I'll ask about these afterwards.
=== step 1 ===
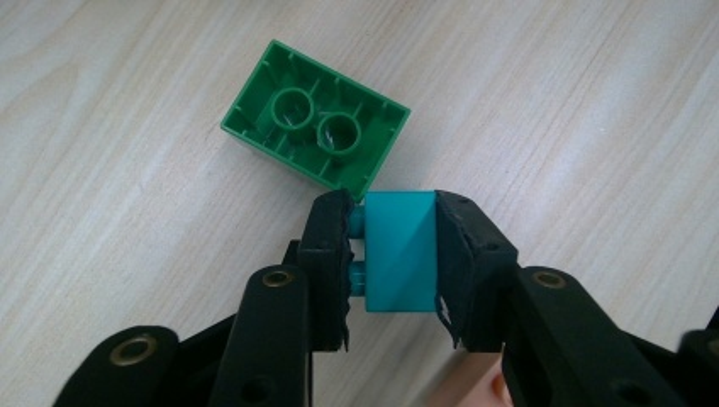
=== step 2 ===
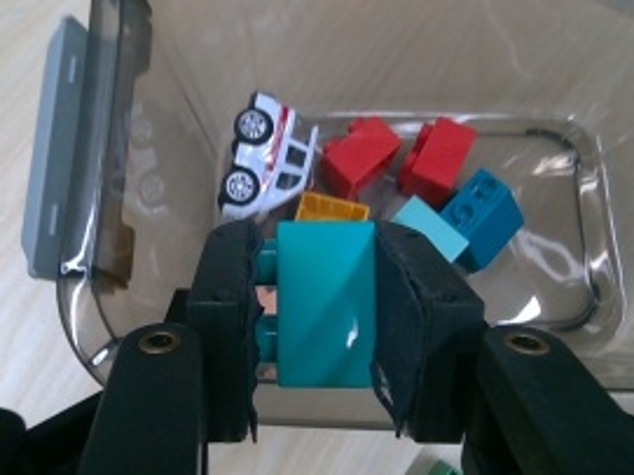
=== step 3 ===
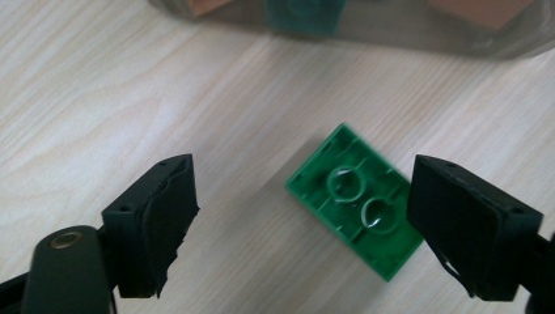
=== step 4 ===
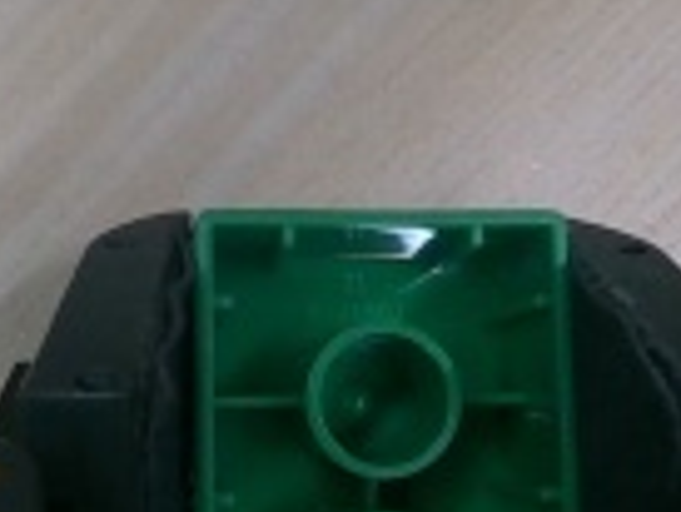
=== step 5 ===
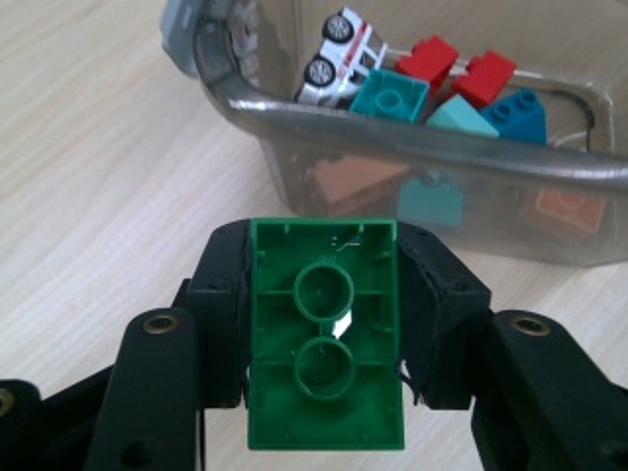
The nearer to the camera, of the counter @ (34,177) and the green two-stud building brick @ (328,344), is the green two-stud building brick.
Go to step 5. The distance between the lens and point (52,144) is 0.261 meters.
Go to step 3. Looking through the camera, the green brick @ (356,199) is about 0.104 meters away.
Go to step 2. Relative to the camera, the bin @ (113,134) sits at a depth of 0.142 meters.
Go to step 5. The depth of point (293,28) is 0.245 meters.
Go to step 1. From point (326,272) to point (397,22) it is 0.105 meters.
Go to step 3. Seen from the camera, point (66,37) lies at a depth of 0.139 meters.
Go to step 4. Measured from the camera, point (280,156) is 0.117 meters away.
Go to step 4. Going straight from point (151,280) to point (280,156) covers 0.037 meters.
